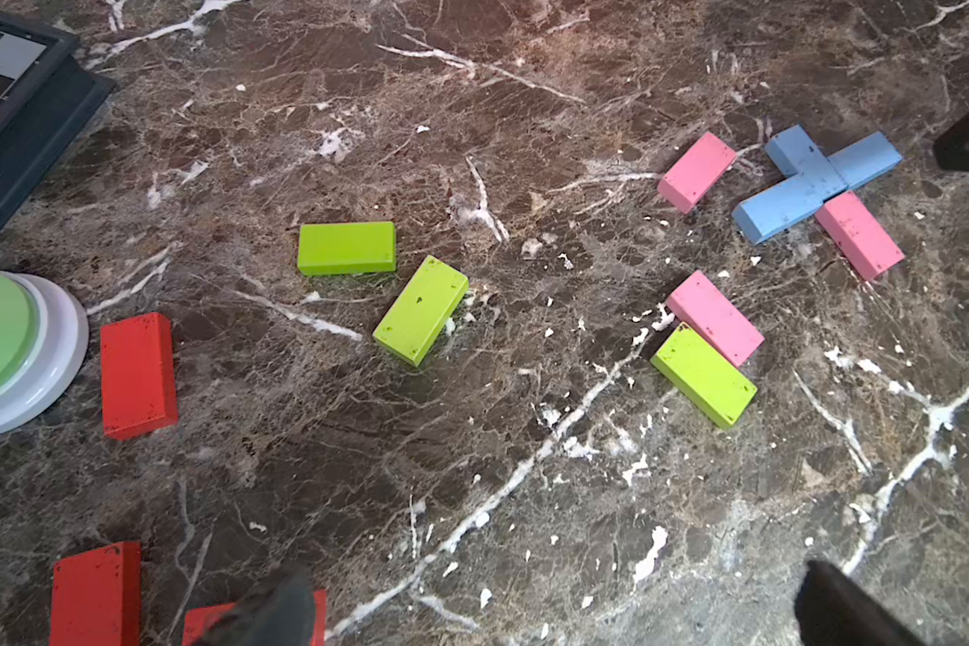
(1) Is the paired lime green block located at (349, 248) beyond where the jaws end up after a 60cm advance along their pointing direction?
Solution: no
(2) Side offset from my fingertips to the paired lime green block located at (349, 248)? Use a full sentence.
Solution: To line the gripper up with the paired lime green block located at (349, 248), it needs to move 12.9cm to the left.
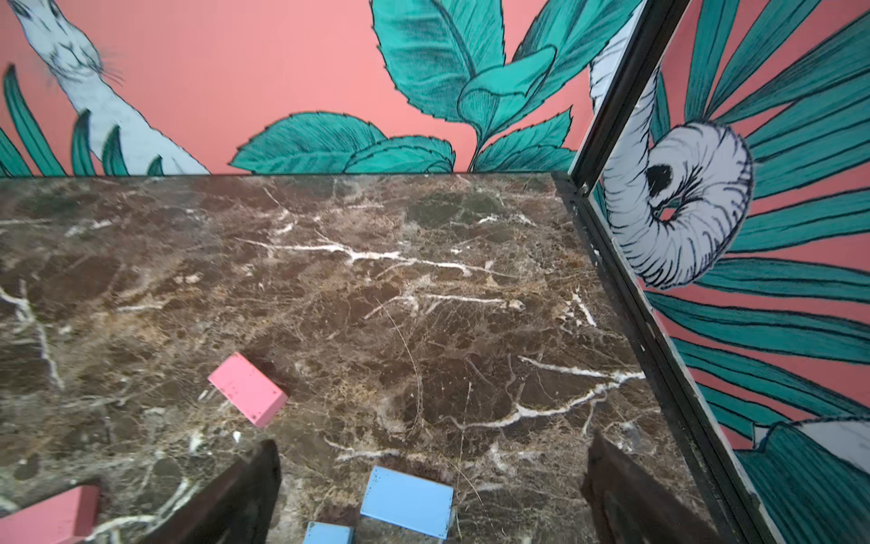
(3) Is the light blue block located at (406, 501) beyond where the jaws end up after a 10cm advance along their pointing direction?
Solution: no
(4) Side offset from my fingertips to the light blue block located at (406, 501)? Use a full sentence.
Solution: To line the gripper up with the light blue block located at (406, 501), it needs to move 1.8cm to the left.
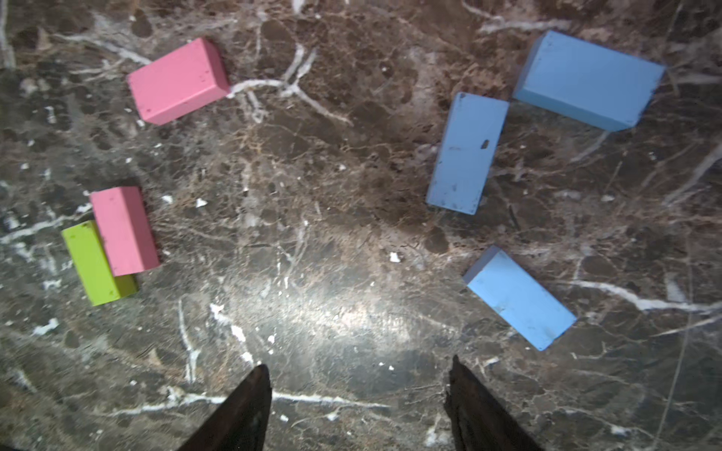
(5) Is the light blue building block located at (583, 80) beyond where the jaws end up after a 5cm advance along their pointing direction?
Solution: yes
(6) Side offset from my fingertips to the light blue building block located at (583, 80)? Use a full sentence.
Solution: To line the gripper up with the light blue building block located at (583, 80), it needs to move 11.7cm to the right.
